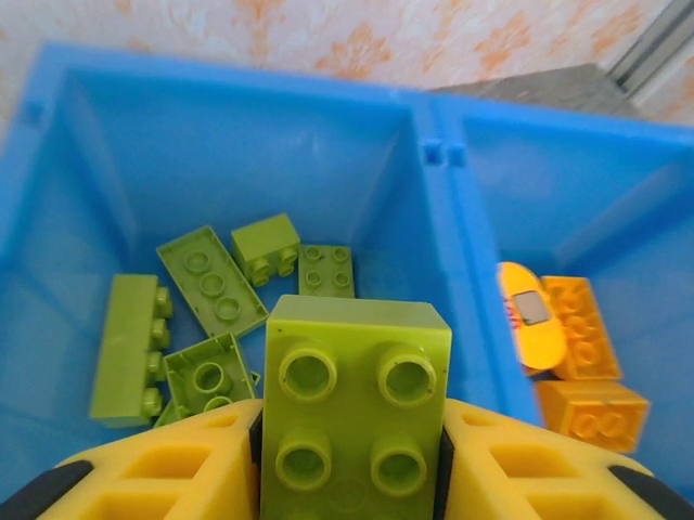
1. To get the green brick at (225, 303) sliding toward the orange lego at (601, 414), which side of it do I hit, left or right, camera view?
Left.
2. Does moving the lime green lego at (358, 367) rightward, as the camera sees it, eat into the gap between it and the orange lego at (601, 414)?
Yes.
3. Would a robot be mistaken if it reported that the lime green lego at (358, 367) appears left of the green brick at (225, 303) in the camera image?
Yes.
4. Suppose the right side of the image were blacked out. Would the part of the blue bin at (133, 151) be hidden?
No.
